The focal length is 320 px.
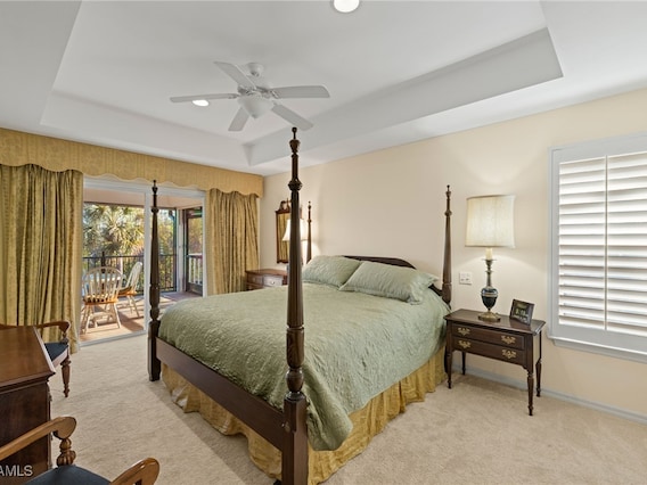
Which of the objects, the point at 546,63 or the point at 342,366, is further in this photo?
the point at 546,63

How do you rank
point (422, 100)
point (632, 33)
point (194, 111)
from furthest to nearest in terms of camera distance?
point (194, 111) → point (422, 100) → point (632, 33)

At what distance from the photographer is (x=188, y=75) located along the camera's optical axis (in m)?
2.71

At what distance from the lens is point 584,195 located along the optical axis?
99.7 inches

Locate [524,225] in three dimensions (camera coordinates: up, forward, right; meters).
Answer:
(0.14, 2.88, 1.77)

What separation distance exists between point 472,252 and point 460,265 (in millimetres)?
177

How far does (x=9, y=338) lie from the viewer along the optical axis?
1.79m

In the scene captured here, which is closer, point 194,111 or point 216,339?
point 216,339

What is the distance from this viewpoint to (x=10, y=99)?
2.56m

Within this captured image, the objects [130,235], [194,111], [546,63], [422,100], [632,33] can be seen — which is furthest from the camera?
[130,235]

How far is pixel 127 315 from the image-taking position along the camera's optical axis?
4.68m

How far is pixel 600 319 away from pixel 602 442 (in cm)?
85

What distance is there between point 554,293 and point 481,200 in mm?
960

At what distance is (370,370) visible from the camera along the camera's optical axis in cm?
208

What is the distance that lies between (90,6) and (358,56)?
1727 mm

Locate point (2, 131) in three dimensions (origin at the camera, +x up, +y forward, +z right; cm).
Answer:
(110, 316, -318)

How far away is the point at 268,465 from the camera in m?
1.79

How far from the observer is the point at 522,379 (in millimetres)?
2863

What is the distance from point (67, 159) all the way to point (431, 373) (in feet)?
14.4

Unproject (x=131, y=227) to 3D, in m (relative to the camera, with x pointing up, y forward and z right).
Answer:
(0.21, 4.35, -2.61)

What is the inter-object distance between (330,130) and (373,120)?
56 centimetres

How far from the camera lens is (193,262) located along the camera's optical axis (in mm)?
5095

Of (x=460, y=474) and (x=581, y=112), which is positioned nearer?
(x=460, y=474)
